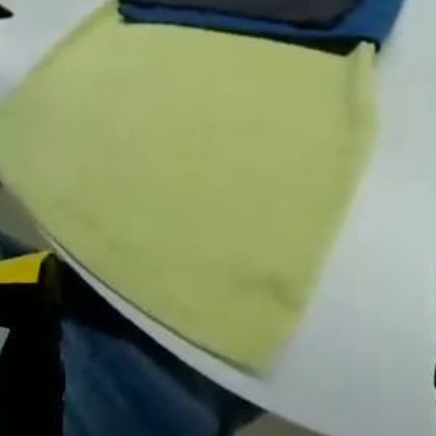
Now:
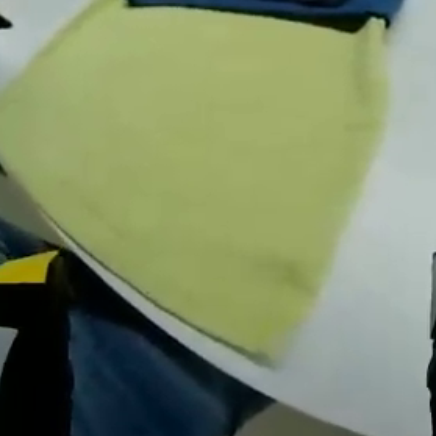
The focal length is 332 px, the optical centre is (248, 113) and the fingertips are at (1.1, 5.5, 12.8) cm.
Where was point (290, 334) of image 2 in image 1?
[279, 348]
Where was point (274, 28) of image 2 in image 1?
[267, 50]
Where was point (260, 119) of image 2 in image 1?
[252, 140]
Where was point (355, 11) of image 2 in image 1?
[347, 35]
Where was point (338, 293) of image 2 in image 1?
[325, 308]
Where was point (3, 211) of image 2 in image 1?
out of view
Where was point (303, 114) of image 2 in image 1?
[294, 137]
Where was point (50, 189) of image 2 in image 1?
[47, 203]
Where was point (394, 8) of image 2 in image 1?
[385, 32]
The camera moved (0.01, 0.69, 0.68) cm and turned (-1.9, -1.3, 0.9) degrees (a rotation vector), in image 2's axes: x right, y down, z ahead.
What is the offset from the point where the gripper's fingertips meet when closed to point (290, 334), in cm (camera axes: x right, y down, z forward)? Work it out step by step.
In image 1: (279, 348)
Lens distortion: too large to triangulate
Depth ≈ 13.4 cm
Right of the camera ≈ 2.1 cm
Down from the camera ≈ 10.7 cm
Offset = (right, down, depth) - fingertips = (2.1, 10.7, 13.4) - (1.1, 5.5, 12.8) = (1.0, 5.2, 0.6) cm
Between the fingers? no
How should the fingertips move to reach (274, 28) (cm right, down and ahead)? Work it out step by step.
In image 1: (267, 50)
Lens distortion: small
Corrected for the turn = (267, 50) rotated by (1.9, 1.3, -0.9) degrees = (274, 38)
Disparity in y = 38 - 28 = 10 px
Pixels from centre = 38 - 113 = -75 px
Depth = (focal length × move down - pixels from centre × move ahead) / disparity = (332 × 0.69 - (-75) × 0.68) / 10 = (229.08 - (-51)) / 10 = 280.08 / 10 = 28.0 cm
Right of the camera ≈ 2.3 cm
Down from the camera ≈ -7.3 cm
Offset = (right, down, depth) - fingertips = (2.3, -7.3, 28.0) - (1.1, 5.5, 12.8) = (1.2, -12.8, 15.2) cm
Between the fingers? no
